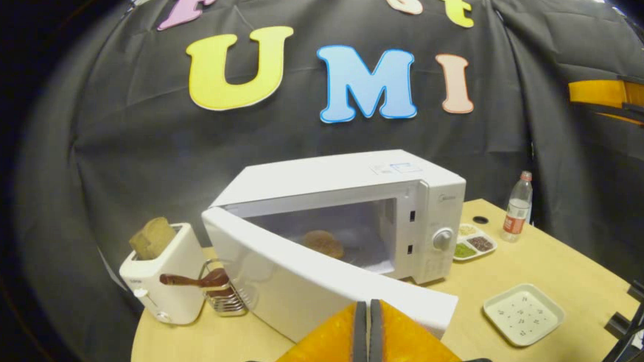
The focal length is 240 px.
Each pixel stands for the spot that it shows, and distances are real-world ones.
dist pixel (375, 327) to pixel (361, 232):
20.1 in
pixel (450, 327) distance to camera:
11.9 in
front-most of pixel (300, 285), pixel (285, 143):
pixel (300, 285)
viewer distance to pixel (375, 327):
3.7 in
